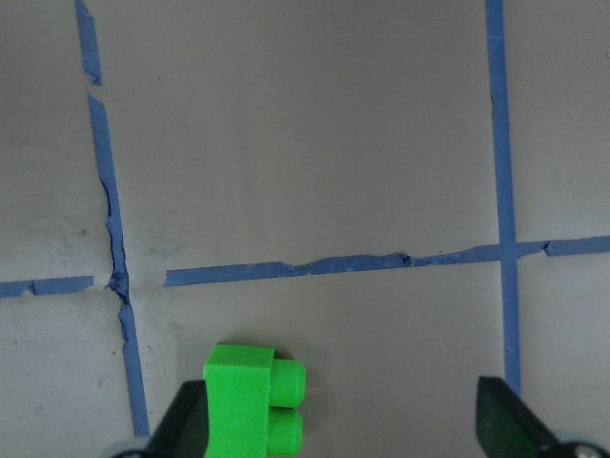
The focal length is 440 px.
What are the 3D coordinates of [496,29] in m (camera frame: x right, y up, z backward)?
(0.109, 0.115, -0.254)

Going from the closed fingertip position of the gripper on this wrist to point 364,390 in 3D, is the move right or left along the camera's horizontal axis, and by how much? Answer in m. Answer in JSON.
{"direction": "right", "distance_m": 0.025}

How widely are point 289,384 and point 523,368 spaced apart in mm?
149

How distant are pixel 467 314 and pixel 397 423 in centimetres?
8.3

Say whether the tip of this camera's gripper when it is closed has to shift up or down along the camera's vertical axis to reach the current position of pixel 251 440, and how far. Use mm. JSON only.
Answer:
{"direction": "down", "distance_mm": 63}

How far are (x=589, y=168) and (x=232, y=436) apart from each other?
26.1 centimetres

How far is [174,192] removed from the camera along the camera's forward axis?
0.270 meters

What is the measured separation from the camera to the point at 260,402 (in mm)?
251

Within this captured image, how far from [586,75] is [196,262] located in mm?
256

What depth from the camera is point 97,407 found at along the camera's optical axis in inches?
11.36

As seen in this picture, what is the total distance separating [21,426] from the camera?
11.49 inches

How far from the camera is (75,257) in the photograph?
0.907 feet

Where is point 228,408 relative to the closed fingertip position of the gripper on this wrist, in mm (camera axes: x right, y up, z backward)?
(-56, -44, -91)

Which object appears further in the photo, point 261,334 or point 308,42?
point 261,334

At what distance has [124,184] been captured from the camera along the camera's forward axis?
27.0 centimetres

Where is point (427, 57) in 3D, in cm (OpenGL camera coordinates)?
(7.0, 9.9, -25.7)

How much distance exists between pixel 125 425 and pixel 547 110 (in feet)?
1.076

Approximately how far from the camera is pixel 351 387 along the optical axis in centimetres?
28.2

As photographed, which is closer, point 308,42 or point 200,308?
point 308,42

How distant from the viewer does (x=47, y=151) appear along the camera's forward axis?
0.269m

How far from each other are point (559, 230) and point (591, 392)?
0.353 ft

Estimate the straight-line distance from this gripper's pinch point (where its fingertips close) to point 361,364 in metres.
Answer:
0.125

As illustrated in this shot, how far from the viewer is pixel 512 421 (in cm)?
12.0

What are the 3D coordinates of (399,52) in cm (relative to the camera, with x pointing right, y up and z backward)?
(5.4, 10.2, -25.7)
